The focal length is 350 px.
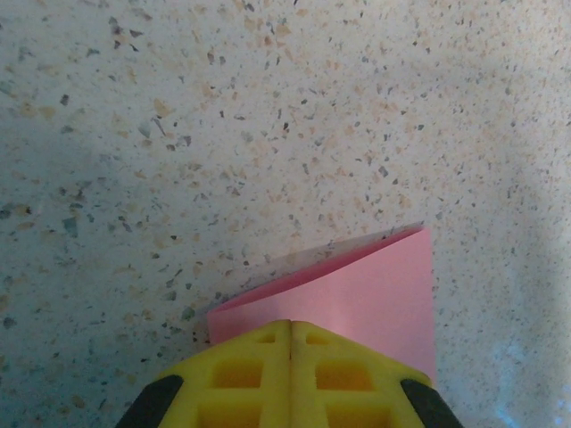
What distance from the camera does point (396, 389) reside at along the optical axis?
0.060 metres

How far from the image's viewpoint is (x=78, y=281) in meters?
0.078

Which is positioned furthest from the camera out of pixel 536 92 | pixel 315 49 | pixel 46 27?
pixel 536 92

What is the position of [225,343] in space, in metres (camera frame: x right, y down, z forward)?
(-0.013, 0.029, 0.078)

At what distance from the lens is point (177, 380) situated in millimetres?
63

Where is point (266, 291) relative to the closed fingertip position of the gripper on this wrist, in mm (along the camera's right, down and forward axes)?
(-7, -11, 10)

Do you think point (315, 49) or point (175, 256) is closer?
point (175, 256)

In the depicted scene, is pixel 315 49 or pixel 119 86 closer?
pixel 119 86

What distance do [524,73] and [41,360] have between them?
0.779 ft

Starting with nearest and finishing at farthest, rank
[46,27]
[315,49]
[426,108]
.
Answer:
[46,27]
[315,49]
[426,108]

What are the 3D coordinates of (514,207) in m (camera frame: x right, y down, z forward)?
(0.124, -0.003, 0.187)

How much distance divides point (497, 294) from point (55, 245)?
19.8 centimetres

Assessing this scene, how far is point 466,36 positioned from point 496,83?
32 millimetres

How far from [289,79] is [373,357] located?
0.260ft

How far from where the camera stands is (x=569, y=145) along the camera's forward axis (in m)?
0.222

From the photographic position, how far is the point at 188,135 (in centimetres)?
8.9

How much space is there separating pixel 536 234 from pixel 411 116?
130 millimetres

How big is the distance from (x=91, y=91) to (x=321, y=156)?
0.067 meters

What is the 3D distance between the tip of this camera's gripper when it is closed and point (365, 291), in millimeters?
43

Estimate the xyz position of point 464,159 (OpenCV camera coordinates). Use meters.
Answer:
(0.082, -0.025, 0.158)

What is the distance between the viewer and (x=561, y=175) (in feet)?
0.718

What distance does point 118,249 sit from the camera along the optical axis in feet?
0.268

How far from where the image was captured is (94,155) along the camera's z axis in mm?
78

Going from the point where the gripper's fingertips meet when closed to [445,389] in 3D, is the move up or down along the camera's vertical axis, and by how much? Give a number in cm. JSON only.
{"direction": "down", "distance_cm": 4.8}

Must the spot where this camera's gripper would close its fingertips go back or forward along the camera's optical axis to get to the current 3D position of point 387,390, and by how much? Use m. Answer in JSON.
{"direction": "back", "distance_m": 0.033}

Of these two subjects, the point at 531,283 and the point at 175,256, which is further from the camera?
the point at 531,283

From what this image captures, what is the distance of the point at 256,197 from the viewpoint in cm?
10.1
